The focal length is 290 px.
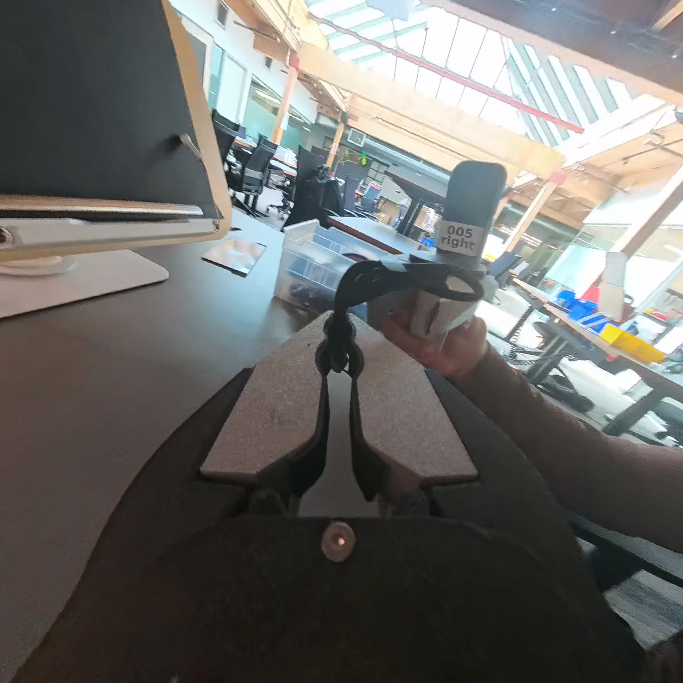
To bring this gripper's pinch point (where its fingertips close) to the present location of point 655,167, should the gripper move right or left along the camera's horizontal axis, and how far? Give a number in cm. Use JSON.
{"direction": "right", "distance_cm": 495.6}

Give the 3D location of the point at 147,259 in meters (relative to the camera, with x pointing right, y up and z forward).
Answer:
(-0.255, 0.107, 0.376)

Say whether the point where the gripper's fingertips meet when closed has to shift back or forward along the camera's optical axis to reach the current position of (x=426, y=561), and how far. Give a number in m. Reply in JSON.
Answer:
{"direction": "back", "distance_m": 0.105}

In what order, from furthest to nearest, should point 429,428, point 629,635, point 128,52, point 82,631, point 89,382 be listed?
point 629,635
point 128,52
point 89,382
point 429,428
point 82,631

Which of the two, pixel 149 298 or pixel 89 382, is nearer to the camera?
pixel 89 382

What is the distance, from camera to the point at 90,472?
16.1 centimetres

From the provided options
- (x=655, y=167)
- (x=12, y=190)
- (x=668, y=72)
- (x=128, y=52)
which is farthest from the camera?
(x=655, y=167)

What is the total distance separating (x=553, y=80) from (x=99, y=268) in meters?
6.68

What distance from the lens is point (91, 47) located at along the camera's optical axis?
0.22 meters

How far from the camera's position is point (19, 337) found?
214mm

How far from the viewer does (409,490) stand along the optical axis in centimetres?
6.3

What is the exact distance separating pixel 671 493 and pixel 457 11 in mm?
4749

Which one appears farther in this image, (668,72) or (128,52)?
(668,72)

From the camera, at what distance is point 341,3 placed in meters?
4.90

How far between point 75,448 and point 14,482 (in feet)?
0.09

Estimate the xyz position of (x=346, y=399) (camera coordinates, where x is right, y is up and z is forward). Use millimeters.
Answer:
(6, -62, 307)

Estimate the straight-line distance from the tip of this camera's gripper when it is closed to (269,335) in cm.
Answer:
21.5

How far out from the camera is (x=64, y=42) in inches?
7.90

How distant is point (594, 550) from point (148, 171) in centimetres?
77.0

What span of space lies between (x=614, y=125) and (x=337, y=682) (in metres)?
6.56

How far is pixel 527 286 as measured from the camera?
3355mm

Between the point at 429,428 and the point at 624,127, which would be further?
the point at 624,127

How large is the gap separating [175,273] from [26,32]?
0.759ft

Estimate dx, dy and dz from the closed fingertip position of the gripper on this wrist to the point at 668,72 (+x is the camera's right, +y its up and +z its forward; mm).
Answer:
(3185, 2609, 2641)

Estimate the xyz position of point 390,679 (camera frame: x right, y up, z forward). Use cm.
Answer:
(0.6, -4.4, 3.7)

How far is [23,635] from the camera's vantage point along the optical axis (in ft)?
0.36

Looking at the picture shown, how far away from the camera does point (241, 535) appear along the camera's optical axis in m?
0.05
